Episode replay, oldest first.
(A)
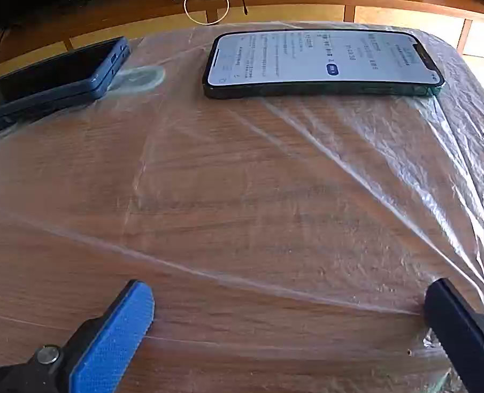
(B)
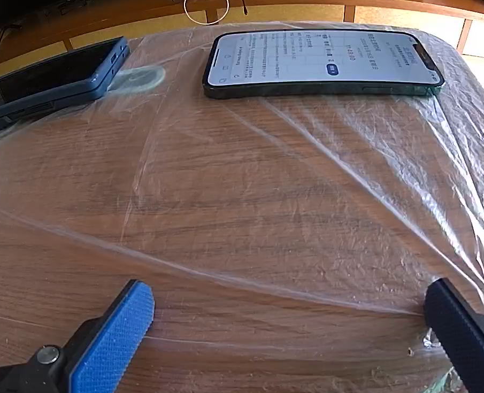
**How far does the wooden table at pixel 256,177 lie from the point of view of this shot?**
14.5 centimeters

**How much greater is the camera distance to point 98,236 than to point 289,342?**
3.5 centimeters

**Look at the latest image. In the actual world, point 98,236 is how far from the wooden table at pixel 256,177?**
7.6 centimeters

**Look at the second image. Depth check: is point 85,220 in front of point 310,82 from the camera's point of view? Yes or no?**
Yes

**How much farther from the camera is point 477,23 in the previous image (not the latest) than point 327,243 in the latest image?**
74.2 centimeters

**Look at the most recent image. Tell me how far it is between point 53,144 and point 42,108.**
4.6 centimeters

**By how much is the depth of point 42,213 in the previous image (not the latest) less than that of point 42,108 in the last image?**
5.0 centimeters

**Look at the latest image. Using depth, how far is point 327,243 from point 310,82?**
9.5 centimeters

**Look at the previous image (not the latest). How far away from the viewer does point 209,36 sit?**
22.6 centimeters

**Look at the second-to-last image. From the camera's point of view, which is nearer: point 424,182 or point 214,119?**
Point 424,182

